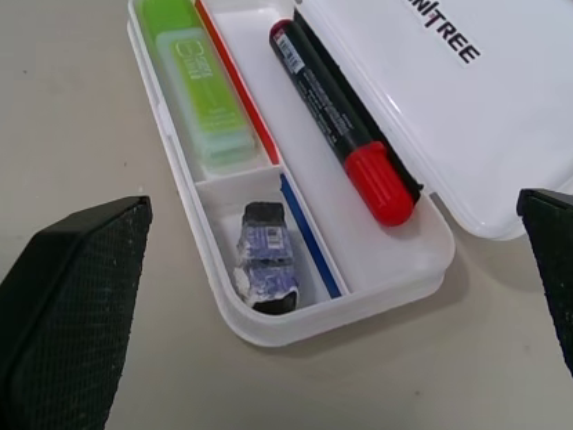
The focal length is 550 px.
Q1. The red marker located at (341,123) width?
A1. 0.016 m, roughly.

